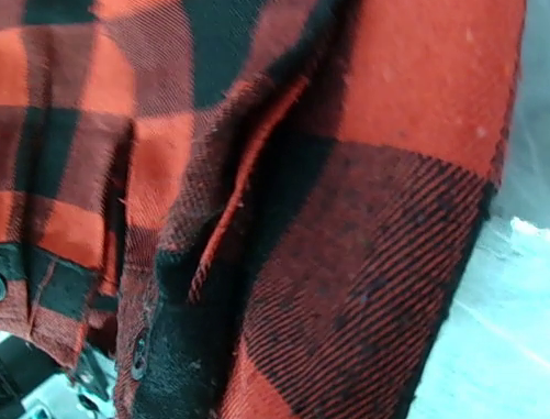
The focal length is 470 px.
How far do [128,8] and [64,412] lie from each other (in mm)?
669

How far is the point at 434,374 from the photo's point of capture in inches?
6.04

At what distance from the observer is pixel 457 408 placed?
153 millimetres

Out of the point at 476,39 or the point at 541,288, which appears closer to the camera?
the point at 476,39

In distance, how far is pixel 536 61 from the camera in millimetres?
94

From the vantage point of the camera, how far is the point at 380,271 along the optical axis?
0.059 metres

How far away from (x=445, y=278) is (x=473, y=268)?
0.079 m

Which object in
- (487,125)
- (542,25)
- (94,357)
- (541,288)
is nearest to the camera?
(487,125)

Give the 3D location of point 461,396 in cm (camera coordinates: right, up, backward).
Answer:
(6.8, -6.7, -14.9)

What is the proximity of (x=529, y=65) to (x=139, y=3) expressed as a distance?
111mm

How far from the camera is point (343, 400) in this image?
59mm

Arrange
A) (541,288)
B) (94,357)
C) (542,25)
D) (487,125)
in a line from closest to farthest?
(487,125) → (542,25) → (541,288) → (94,357)

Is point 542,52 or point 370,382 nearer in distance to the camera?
point 370,382

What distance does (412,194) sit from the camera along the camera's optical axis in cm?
5.9

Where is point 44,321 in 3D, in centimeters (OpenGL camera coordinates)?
(-9.9, -4.6, -17.5)

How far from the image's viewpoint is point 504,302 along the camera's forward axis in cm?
12.6

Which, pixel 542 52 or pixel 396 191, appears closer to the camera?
pixel 396 191

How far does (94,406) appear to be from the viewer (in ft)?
1.445

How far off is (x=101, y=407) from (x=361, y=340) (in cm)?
45.7

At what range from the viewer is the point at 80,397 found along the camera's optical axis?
467 mm

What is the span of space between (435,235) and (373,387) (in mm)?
22

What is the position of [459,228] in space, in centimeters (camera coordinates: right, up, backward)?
(2.4, -0.2, -5.7)
